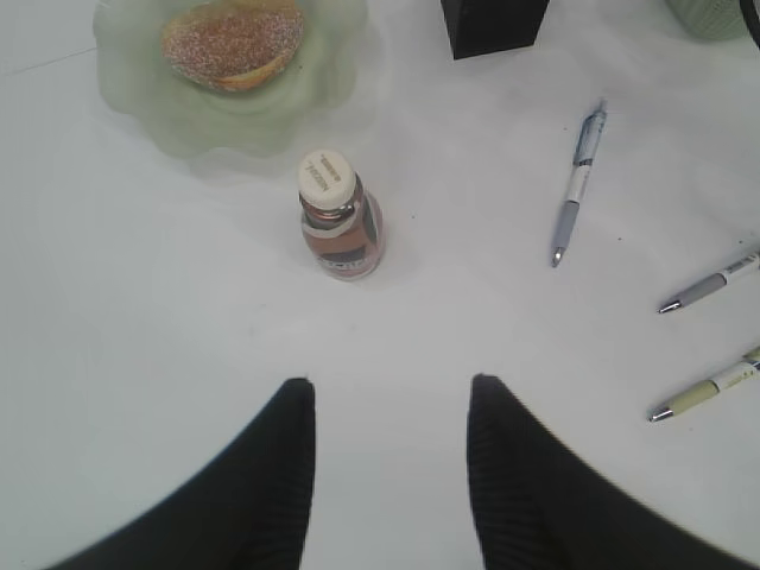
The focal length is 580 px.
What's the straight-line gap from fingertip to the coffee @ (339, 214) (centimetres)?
23.0 cm

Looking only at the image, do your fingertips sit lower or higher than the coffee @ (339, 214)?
lower

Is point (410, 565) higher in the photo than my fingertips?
no

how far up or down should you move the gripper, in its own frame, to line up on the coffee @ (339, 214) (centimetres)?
2.2 cm down

